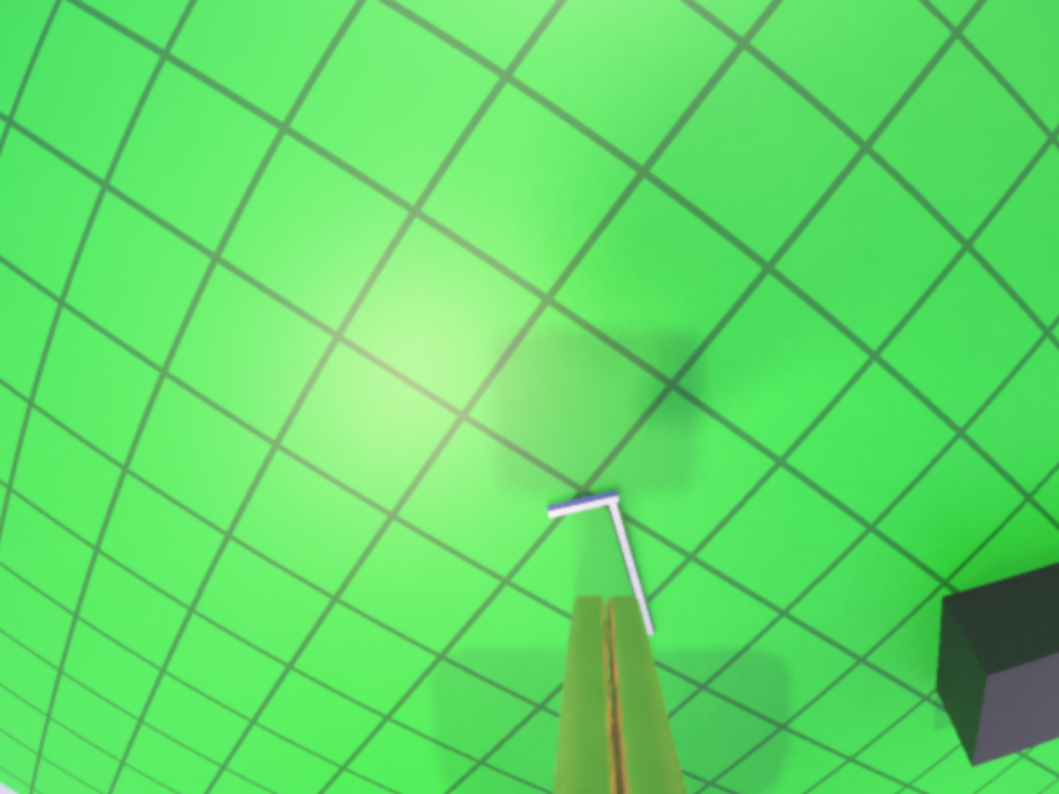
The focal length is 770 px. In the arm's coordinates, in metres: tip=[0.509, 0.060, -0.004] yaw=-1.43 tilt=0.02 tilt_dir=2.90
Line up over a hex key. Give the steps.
Hex key: pixel (621, 537)
Going straight down, the gripper lands at: (599, 477)
Offset right in the image ≈ 0.007 m
Offset up in the image ≈ -0.019 m
Image right, in the arm's axes = (cos(yaw), sin(yaw)) = (cos(-1.43), sin(-1.43)) = (0.140, -0.990)
Image up, in the arm's axes = (-sin(yaw), cos(yaw)) = (0.990, 0.140)
Move = offset right · image right + offset up · image up = 0.007 · (0.140, -0.990) + (-0.019) · (0.990, 0.140) = (-0.018, -0.010) m
New position = tip + move = (0.509, 0.060) + (-0.018, -0.010) = (0.491, 0.050) m
Length of the move = √((-0.018)² + (-0.010)²) = 0.021 m
Lined up already (within 0.02 m)? 0.021 ≥ 0.02, so no
